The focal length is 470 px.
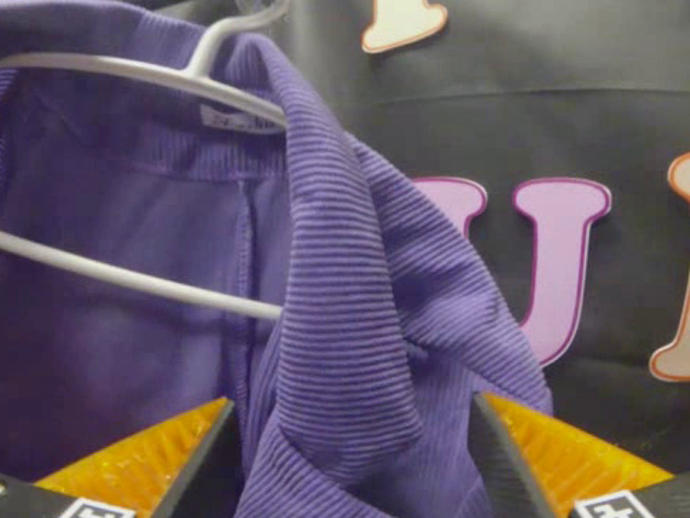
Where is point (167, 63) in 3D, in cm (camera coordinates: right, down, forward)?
(-7.6, -9.2, 16.4)

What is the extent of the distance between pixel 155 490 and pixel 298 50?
34.27 inches

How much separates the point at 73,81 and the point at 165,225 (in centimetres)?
8.2

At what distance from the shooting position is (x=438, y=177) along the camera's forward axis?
59.3 cm

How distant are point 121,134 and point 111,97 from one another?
19mm

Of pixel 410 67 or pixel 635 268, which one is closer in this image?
pixel 635 268

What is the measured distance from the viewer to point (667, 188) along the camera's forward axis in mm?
404

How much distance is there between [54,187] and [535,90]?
551 millimetres

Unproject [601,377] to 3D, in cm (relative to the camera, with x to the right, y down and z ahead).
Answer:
(29.0, 16.2, 44.5)

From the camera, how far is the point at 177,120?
6.95 inches

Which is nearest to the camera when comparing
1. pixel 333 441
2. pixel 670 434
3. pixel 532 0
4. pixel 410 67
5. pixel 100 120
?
pixel 333 441

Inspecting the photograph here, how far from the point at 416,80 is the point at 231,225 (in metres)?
0.55

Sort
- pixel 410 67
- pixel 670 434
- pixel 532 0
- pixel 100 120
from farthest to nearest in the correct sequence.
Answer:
pixel 410 67
pixel 532 0
pixel 670 434
pixel 100 120

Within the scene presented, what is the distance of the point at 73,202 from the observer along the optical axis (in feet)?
0.54

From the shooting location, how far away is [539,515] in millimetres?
73

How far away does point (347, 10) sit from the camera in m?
0.72

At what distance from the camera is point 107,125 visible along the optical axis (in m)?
0.17

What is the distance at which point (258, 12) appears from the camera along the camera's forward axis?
0.18m

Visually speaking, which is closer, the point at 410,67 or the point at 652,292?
the point at 652,292

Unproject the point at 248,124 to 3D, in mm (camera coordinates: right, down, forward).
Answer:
(-42, -65, 183)

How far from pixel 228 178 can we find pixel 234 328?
0.07m

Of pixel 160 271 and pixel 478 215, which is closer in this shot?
pixel 160 271

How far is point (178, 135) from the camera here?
0.18 m
